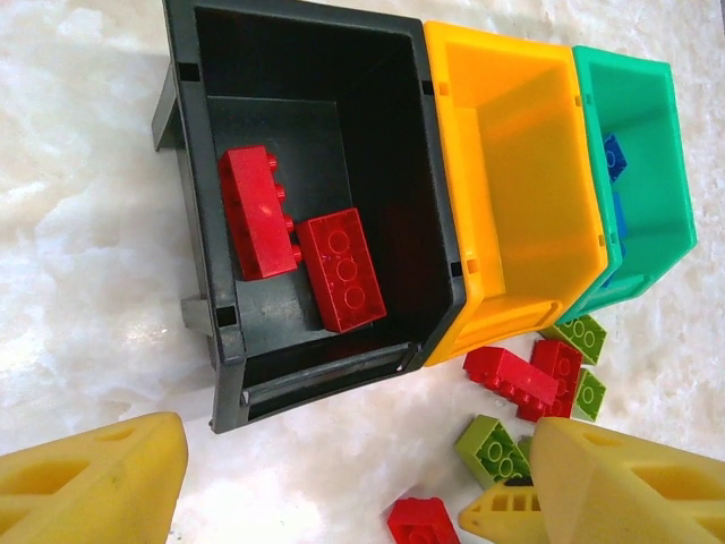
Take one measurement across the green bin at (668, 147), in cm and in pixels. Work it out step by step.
Actual size ≈ 18.3 cm
Opposite edges: (627, 300), (641, 59)
Apparent size = √((641 − 627)² + (300 − 59)²) = 241 px
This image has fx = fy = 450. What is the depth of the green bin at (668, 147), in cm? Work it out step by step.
Distance from the camera = focal length × actual size ÷ apparent size = 450 × 18.3 ÷ 241 = 34.2 cm
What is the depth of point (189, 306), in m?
0.206
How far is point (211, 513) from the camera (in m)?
0.228
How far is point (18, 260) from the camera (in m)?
0.196
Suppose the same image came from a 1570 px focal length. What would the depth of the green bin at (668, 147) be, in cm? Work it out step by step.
Distance from the camera = focal length × actual size ÷ apparent size = 1570 × 18.3 ÷ 241 = 119.2 cm
